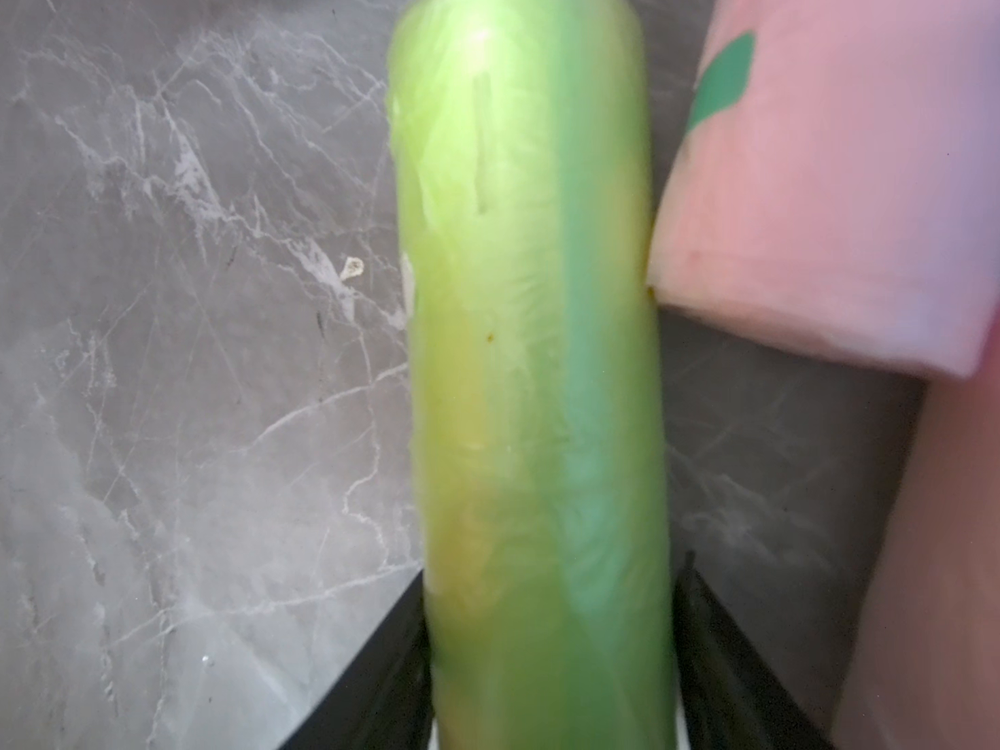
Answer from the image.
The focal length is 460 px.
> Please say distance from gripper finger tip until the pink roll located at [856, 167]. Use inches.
3.5 inches
